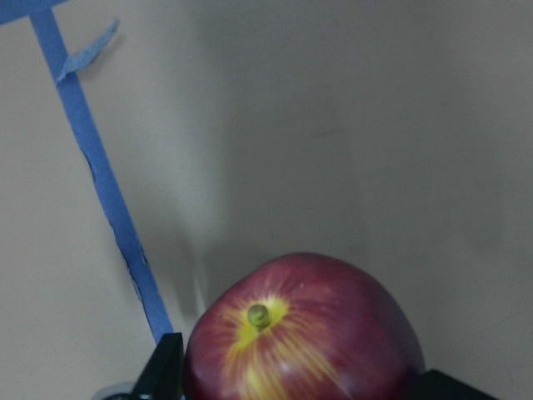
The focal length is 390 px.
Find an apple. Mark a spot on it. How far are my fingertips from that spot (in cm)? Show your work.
Where the fingertips would meet: pixel (298, 340), depth ≈ 16.0 cm
Apple: pixel (308, 328), depth ≈ 11.4 cm
Forward = object depth - fingertip depth = 11.4 - 16.0 = -4.6 cm
Right of the fingertips ≈ -0.1 cm
Down from the fingertips ≈ -2.0 cm
Straight-line distance = √(forward² + right² + down²) = √((-4.6)² + (-0.1)² + (-2.0)²) = 5.0 cm
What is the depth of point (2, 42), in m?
0.15
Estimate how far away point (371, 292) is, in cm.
13.2
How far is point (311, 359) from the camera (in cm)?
10.8
